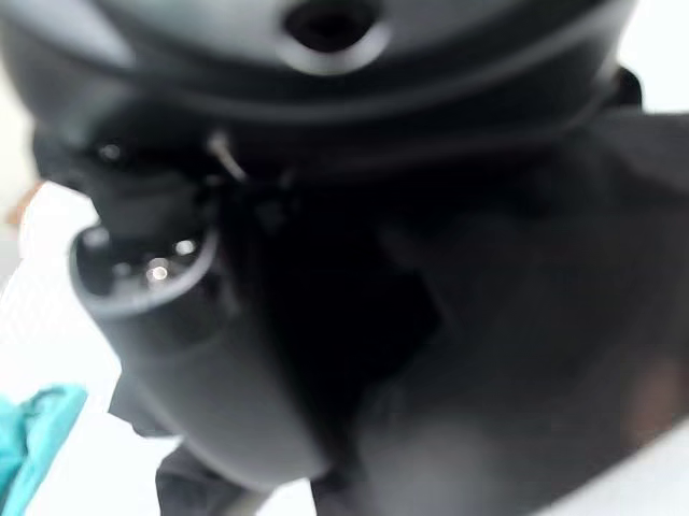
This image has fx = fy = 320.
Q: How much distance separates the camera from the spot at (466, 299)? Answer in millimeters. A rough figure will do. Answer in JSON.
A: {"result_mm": 80}
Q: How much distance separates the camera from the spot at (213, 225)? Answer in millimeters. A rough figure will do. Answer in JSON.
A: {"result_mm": 58}
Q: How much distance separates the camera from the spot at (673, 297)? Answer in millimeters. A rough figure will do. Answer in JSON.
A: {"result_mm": 76}
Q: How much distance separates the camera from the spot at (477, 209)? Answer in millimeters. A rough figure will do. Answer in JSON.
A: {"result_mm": 83}
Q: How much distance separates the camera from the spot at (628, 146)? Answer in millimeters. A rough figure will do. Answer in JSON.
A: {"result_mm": 81}
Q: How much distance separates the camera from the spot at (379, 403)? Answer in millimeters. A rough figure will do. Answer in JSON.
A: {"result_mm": 80}
